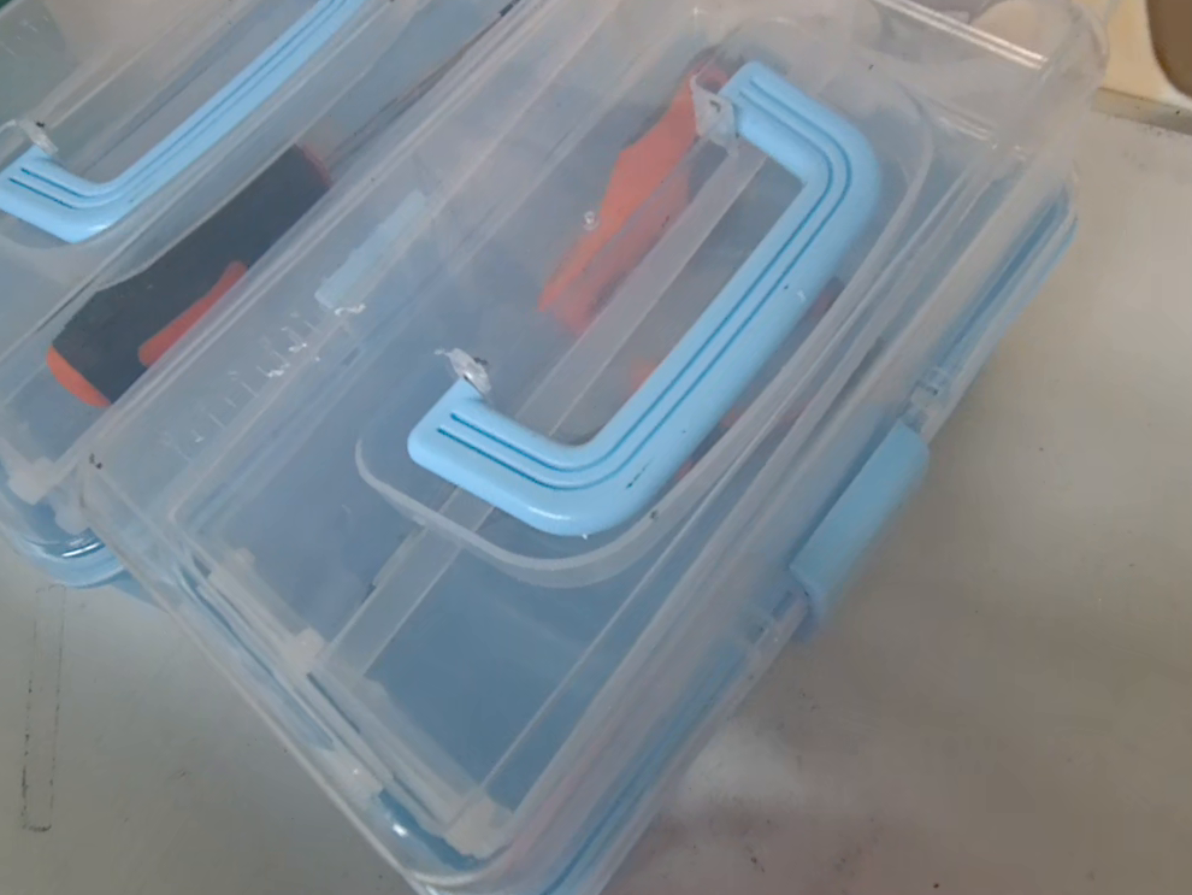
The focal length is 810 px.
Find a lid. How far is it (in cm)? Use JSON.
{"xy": [472, 476], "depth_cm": 17.7}
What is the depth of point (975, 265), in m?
0.223
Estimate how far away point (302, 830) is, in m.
0.274
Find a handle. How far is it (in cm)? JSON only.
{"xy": [577, 490], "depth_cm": 17.1}
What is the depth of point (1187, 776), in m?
0.244
